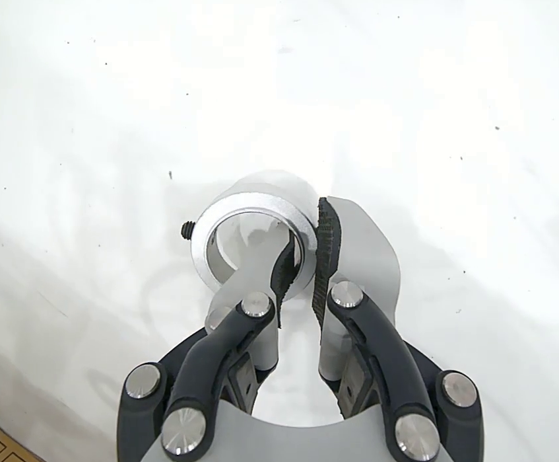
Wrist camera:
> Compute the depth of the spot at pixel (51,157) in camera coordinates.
Approximately 6.3 in.
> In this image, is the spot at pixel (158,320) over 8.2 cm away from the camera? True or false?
True.
